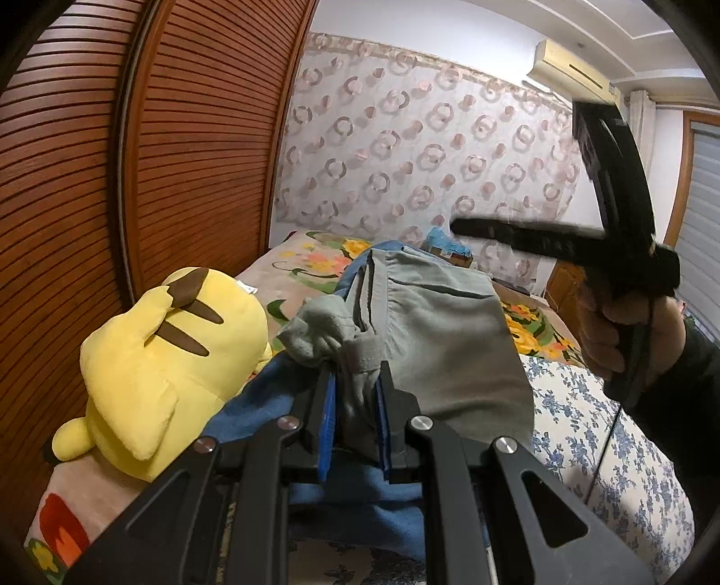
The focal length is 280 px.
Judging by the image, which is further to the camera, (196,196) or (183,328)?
(196,196)

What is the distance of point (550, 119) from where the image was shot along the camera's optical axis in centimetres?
134.7

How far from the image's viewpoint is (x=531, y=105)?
52.71 inches

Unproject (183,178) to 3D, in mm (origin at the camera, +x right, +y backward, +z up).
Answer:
(-408, -507, 283)

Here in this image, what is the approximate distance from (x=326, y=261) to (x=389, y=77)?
1.466m

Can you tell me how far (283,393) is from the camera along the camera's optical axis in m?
0.116

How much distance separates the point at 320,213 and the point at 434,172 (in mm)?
891

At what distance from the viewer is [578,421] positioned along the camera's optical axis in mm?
239

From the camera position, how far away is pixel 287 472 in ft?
0.199

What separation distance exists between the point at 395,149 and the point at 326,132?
49.9cm

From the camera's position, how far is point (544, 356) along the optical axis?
87.6cm

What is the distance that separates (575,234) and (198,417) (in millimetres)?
434

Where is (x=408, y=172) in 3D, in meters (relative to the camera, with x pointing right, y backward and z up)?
(0.354, -1.774, 0.890)

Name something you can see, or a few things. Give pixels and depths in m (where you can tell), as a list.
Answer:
- wardrobe doors (134,179): 0.354 m
- plush toy (166,360): 0.302 m
- pants (441,341)
- bed (580,423): 0.236 m
- curtain (418,162): 1.729 m

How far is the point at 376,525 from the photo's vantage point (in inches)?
2.97

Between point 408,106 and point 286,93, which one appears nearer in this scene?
point 286,93

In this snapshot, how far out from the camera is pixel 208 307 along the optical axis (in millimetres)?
384

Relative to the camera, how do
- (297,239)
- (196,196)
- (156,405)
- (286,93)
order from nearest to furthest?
(156,405) → (196,196) → (286,93) → (297,239)
